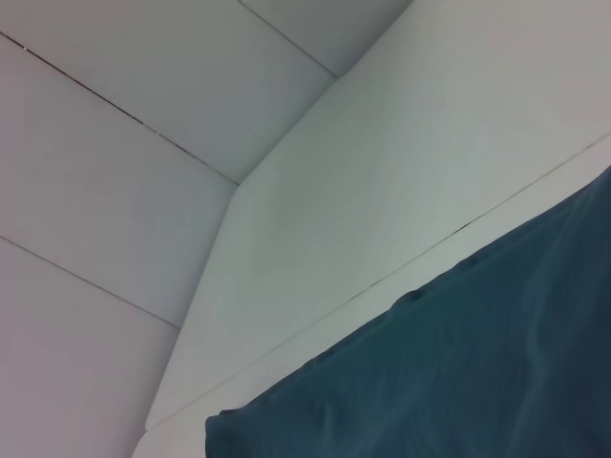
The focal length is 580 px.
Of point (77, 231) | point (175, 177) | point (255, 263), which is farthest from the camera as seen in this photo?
point (175, 177)

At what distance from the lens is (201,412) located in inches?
29.89

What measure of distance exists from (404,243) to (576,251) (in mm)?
202

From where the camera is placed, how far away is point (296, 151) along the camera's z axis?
1072 millimetres

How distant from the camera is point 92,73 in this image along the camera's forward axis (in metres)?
1.148

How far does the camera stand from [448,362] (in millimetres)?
398

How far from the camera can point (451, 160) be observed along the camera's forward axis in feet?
1.810

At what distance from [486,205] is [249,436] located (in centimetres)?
33.0

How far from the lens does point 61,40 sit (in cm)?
109.7

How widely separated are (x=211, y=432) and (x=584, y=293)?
455mm

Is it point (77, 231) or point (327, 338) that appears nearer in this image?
point (327, 338)

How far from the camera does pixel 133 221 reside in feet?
3.725

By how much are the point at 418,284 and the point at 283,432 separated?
0.194 metres

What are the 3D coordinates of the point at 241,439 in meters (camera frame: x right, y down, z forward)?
(-0.072, 0.214, 0.600)

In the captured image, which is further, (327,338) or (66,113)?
(66,113)

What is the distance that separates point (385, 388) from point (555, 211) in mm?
179

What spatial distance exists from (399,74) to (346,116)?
0.135 meters

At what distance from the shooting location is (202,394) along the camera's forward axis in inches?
31.20

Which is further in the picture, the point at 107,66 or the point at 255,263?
the point at 107,66

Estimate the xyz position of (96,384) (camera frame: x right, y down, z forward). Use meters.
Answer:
(-0.354, 0.253, 0.966)

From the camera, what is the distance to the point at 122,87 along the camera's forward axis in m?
1.161

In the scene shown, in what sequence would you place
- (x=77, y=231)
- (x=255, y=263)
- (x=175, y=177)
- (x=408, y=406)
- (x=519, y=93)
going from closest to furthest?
(x=408, y=406)
(x=519, y=93)
(x=255, y=263)
(x=77, y=231)
(x=175, y=177)

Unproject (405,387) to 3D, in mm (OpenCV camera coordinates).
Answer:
(69, 114, 423)
